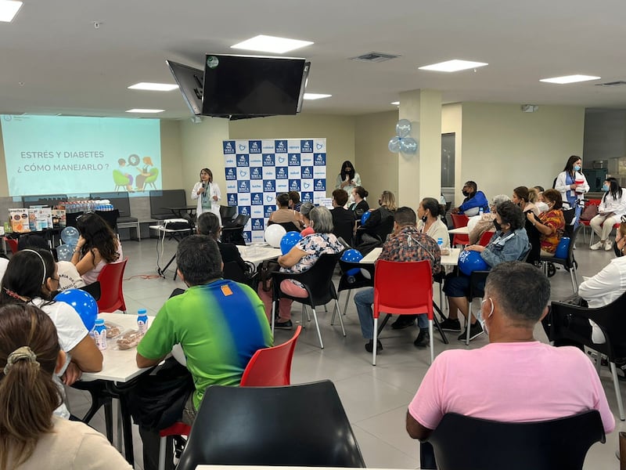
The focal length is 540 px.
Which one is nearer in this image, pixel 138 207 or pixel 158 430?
pixel 158 430

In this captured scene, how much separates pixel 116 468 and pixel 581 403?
1.38m

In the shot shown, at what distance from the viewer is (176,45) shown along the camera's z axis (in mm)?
5391

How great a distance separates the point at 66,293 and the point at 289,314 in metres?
2.97

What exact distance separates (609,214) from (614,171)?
17.2 feet

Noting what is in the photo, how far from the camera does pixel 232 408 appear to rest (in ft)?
6.18

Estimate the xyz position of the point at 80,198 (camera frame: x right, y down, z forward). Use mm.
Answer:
(-5311, -830, 12328)

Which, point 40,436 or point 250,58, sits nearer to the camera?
point 40,436

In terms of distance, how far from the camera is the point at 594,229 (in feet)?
33.8

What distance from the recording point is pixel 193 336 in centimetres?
237

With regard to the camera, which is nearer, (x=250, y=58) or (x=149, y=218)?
(x=250, y=58)

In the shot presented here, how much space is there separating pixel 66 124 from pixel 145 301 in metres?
7.49

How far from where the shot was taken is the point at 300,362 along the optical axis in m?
4.51

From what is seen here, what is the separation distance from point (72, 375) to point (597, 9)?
4.67 m

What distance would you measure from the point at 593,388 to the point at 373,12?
351 centimetres

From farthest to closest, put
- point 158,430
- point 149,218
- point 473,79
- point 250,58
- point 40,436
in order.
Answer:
point 149,218
point 473,79
point 250,58
point 158,430
point 40,436

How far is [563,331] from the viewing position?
11.8ft

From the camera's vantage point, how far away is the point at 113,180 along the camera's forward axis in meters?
12.9

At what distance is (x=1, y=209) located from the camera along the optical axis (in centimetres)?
1157

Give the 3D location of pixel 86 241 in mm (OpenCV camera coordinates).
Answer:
(-1904, 56, 4543)

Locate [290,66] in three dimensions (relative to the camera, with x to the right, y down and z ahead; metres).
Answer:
(-0.24, -1.82, 5.85)

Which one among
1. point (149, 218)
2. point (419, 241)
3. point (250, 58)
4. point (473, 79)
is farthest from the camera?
point (149, 218)

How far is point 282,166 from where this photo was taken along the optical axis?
10664 millimetres
